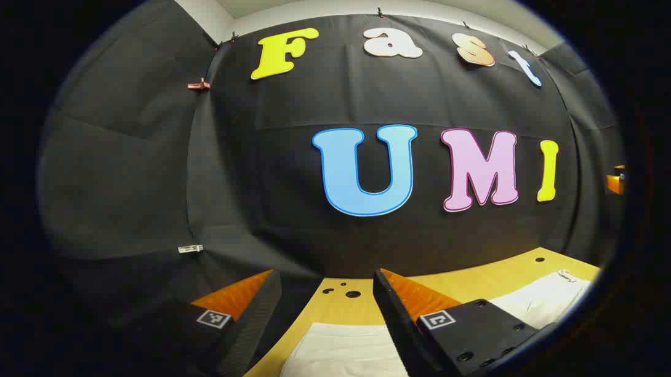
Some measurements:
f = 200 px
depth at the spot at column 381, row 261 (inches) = 27.4
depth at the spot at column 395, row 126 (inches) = 25.1
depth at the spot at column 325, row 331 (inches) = 15.7
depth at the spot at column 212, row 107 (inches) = 27.5
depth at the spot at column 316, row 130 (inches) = 26.5
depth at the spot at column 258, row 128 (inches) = 27.0
